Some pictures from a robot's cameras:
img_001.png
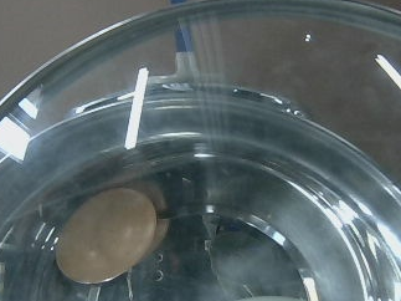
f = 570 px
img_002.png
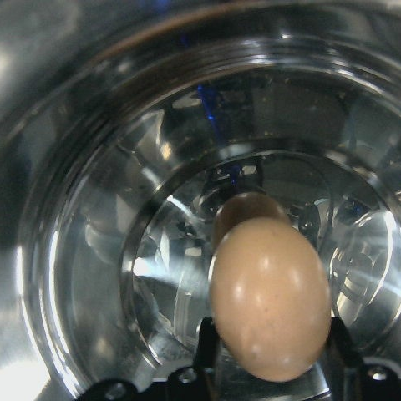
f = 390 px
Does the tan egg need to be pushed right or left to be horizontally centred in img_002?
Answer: Left.
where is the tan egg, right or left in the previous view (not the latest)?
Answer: Left.
